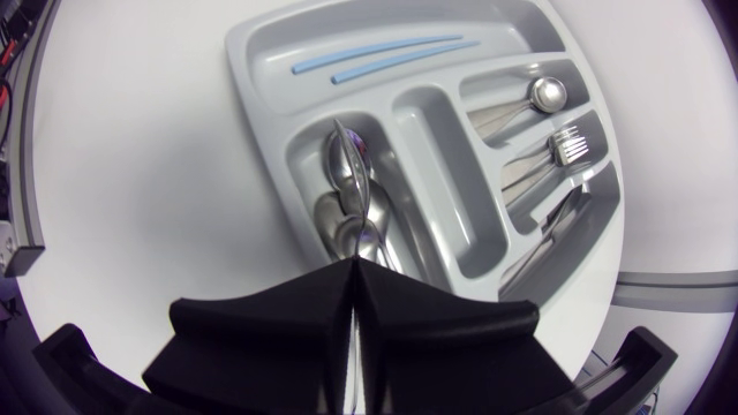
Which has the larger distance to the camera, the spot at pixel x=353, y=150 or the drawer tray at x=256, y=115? the spot at pixel x=353, y=150
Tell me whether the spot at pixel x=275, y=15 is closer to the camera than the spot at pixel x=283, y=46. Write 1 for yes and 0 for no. 1
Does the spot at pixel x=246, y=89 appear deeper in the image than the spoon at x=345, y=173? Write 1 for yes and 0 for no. 0
